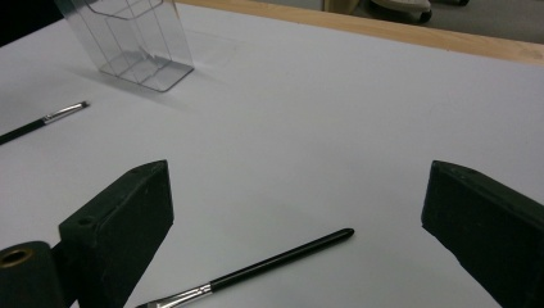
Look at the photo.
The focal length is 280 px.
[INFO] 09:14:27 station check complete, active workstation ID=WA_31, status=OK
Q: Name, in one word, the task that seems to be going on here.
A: Grasping
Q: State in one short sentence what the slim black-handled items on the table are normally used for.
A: They are normally used for applying makeup or paint.
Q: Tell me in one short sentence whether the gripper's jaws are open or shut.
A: The gripper's jaws are open.
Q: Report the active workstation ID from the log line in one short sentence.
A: The active workstation ID is WA_31.
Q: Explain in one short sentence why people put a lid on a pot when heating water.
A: A lid traps heat so the water boils faster.
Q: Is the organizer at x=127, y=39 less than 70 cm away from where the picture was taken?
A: yes
